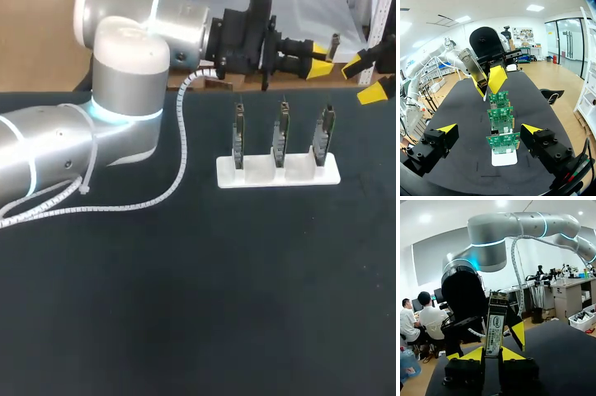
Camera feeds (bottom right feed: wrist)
measured depth of the optical module at column 493, row 326:
0.106 meters
true width of the optical module at column 493, row 326:
0.015 meters
